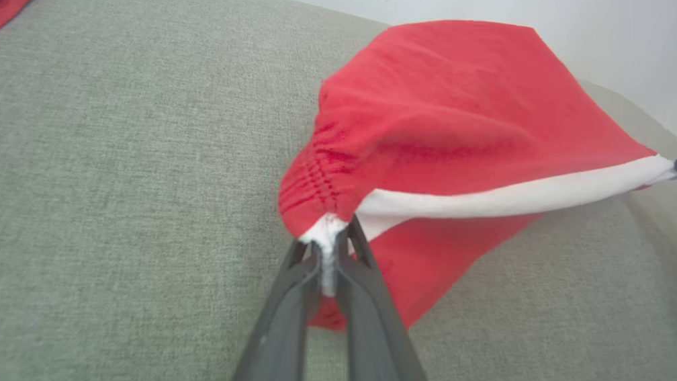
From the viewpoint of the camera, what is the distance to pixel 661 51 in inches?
29.55

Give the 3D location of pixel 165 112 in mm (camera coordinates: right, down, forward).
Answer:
(-93, -42, 172)

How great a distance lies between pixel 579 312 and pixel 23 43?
1.157 ft

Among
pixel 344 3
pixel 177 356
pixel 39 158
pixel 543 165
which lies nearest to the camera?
pixel 177 356

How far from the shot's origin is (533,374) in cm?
14.9

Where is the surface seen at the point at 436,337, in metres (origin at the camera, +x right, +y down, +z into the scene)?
(0.044, 0.066, 0.142)

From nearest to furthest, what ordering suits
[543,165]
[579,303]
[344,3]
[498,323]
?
[498,323], [579,303], [543,165], [344,3]

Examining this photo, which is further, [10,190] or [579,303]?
[579,303]

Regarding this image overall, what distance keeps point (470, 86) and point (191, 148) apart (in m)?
0.173

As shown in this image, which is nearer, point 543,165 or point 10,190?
point 10,190

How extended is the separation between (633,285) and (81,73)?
0.357 m

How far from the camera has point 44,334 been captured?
9.8cm

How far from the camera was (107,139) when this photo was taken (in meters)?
0.150

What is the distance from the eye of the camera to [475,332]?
0.495ft

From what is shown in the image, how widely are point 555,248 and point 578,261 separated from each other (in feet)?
0.058

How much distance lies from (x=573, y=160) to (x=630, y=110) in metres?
0.375

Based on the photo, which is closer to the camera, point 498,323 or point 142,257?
point 142,257

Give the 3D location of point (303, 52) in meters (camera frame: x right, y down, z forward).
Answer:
(-0.028, -0.109, 0.263)

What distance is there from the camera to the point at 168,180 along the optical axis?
0.147m

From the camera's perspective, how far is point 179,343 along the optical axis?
110mm

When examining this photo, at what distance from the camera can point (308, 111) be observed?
0.685 feet

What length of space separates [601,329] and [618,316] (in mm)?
21

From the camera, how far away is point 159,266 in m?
0.123
